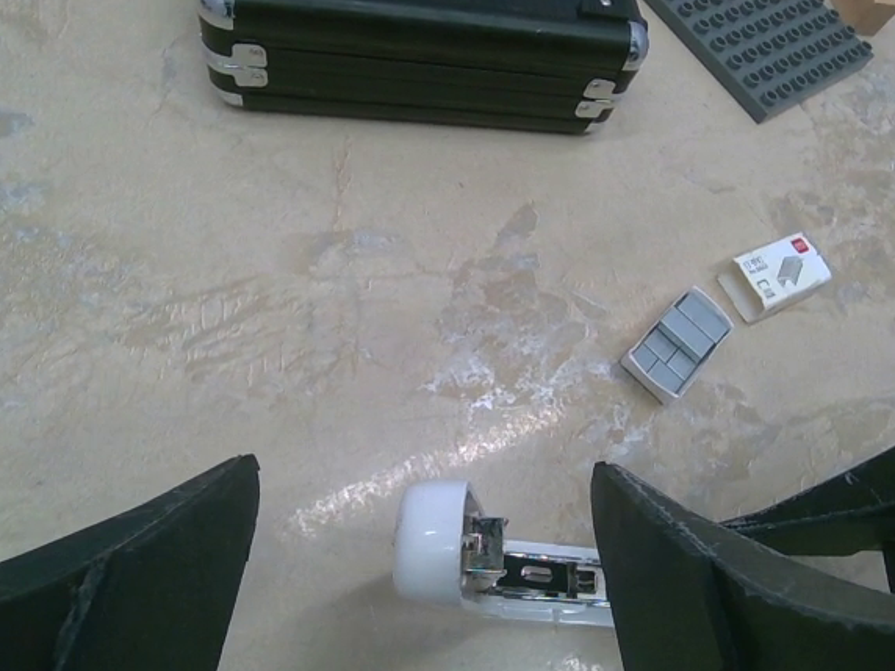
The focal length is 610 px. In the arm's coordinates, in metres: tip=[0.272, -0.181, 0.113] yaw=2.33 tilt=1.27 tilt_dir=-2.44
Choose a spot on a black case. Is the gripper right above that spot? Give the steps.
Black case: pixel (535, 64)
Spot straight below the gripper: (384, 544)
Gap right in the image ≈ 0.055 m
Gap up in the image ≈ 0.214 m
Image right, in the arm's axes = (cos(yaw), sin(yaw)) = (cos(2.33), sin(2.33)) = (-0.688, 0.725)
Image up, in the arm's axes = (-sin(yaw), cos(yaw)) = (-0.725, -0.688)
Move = gap right · image right + gap up · image up = 0.055 · (-0.688, 0.725) + 0.214 · (-0.725, -0.688) = (-0.193, -0.107) m
New position = tip + move = (0.272, -0.181) + (-0.193, -0.107) = (0.079, -0.288) m
Length of the move = √((-0.193)² + (-0.107)²) = 0.221 m
Lined up (within 0.02 m)? 0.221 ≥ 0.02, so no
